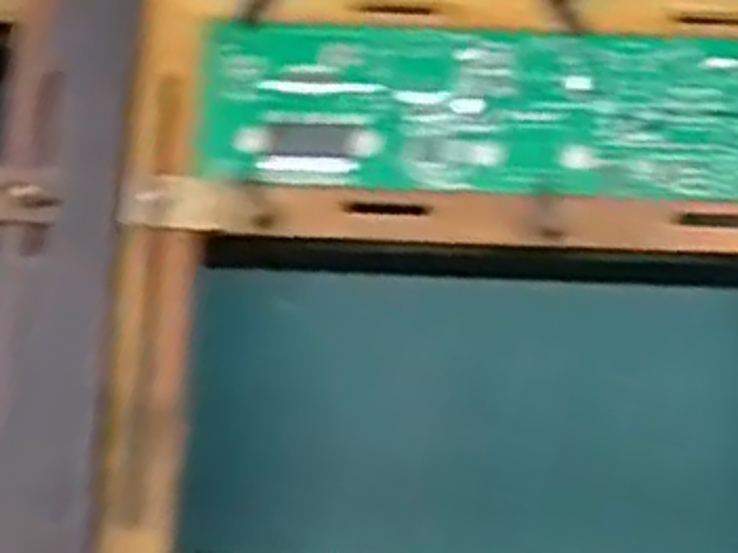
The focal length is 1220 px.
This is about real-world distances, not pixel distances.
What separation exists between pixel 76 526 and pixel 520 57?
208mm

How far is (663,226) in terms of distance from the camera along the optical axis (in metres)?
0.40

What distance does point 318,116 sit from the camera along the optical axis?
1.355 ft

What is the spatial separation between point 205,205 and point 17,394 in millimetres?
84

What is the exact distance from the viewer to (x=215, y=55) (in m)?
0.42

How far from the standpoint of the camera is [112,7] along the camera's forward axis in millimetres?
422

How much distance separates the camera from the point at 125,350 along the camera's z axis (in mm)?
405

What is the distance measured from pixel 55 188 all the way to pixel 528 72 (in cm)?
16.2

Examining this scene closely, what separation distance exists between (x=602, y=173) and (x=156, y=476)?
17.5 cm

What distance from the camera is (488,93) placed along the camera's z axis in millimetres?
406

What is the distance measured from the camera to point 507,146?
1.324 feet

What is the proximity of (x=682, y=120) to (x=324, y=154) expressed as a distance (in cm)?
12.1

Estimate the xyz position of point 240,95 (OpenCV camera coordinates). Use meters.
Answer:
(-0.043, -0.061, 0.414)

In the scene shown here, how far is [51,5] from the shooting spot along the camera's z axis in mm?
423

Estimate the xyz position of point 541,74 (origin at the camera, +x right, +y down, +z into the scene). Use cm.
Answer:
(5.9, -6.9, 40.6)

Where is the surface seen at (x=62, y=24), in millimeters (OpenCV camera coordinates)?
(-104, -86, 423)

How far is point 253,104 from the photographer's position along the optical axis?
0.41m

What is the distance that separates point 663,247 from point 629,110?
48mm
